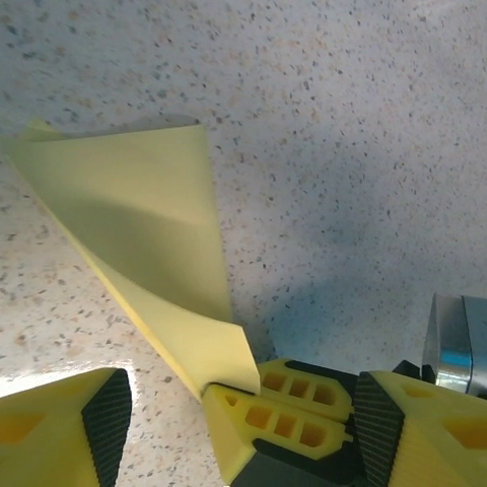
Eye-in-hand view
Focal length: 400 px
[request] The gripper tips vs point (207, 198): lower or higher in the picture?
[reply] The gripper tips are lower in the picture.
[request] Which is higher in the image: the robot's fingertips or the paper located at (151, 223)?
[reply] In the image, the paper located at (151, 223) appears higher than the robot's fingertips.
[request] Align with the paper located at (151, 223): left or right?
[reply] Left, that's it.
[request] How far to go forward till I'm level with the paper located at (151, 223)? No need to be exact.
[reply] 3 inches in the pointing direction.
